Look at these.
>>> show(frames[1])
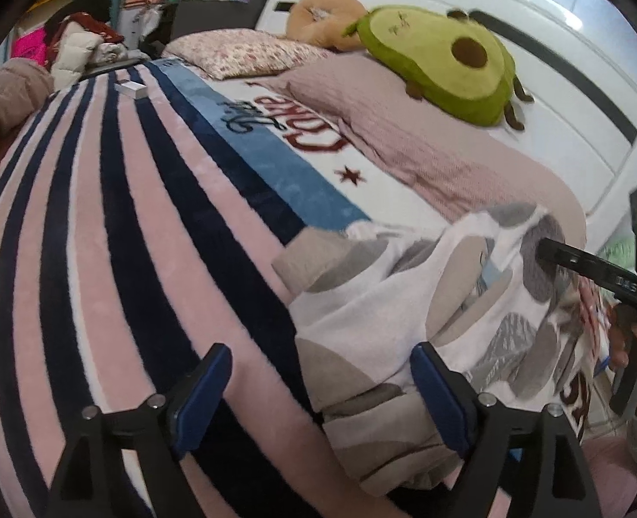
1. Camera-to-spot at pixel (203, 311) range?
about 6 inches
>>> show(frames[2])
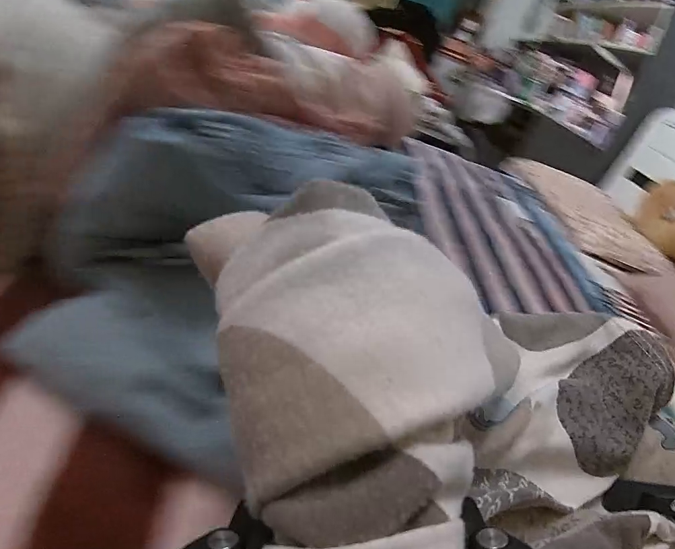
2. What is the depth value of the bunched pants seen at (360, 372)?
about 3 inches
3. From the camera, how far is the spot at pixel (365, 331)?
about 3 inches
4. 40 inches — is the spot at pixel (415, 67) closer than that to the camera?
no
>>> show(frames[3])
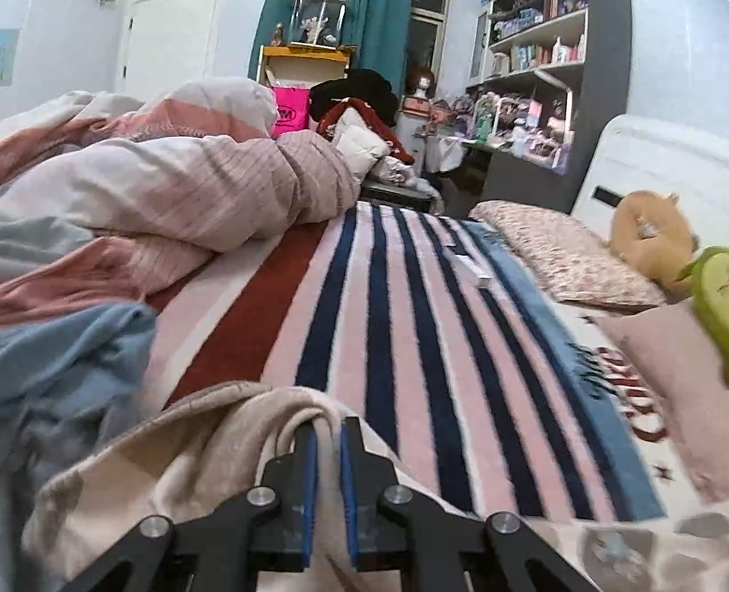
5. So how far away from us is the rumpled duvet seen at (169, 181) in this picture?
about 15 inches
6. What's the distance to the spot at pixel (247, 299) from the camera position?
about 18 inches
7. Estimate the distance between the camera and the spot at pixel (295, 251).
about 25 inches
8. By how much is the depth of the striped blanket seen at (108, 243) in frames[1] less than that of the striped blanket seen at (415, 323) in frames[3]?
13 inches
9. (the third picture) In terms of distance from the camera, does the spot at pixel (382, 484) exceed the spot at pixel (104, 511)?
no
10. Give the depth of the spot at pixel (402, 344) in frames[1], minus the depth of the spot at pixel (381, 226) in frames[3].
-30 inches
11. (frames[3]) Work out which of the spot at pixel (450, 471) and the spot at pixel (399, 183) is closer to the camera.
the spot at pixel (450, 471)
